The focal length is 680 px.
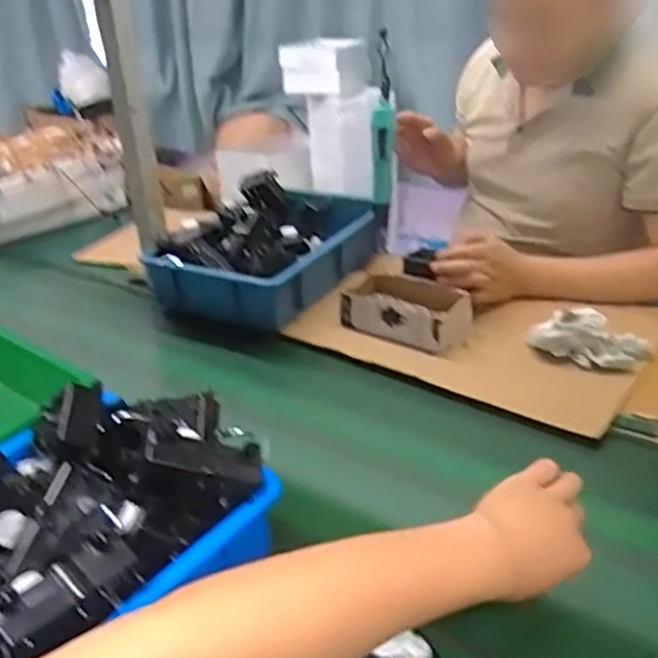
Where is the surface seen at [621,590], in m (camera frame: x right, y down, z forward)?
(0.265, 0.236, 0.620)

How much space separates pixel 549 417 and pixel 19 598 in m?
0.603

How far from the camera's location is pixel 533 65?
1165 mm

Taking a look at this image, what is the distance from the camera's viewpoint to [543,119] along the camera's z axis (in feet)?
3.810

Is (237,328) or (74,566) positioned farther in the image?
(237,328)

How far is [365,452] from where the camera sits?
0.857 meters

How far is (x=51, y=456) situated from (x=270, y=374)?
1.408ft

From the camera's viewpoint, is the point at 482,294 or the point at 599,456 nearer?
the point at 599,456

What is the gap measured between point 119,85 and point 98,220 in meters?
0.552

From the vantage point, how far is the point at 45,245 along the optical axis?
1617mm

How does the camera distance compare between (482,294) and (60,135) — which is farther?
(60,135)

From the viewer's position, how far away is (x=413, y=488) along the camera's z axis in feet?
2.595

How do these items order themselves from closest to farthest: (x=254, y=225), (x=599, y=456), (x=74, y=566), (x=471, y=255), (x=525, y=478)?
(x=74, y=566) → (x=525, y=478) → (x=599, y=456) → (x=471, y=255) → (x=254, y=225)

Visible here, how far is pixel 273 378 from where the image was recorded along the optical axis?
1001 mm

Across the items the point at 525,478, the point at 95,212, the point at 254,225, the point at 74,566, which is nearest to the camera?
the point at 74,566

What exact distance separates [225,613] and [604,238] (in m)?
1.006

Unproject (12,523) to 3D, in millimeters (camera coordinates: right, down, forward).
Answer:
(-259, 159, 560)

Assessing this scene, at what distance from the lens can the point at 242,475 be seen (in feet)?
1.955

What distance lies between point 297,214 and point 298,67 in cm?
170.0

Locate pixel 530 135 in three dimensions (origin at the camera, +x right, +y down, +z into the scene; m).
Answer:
(0.348, -0.335, 1.183)

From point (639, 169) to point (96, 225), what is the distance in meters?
1.175

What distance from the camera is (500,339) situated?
1006 millimetres

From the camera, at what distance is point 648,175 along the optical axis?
1.040 m
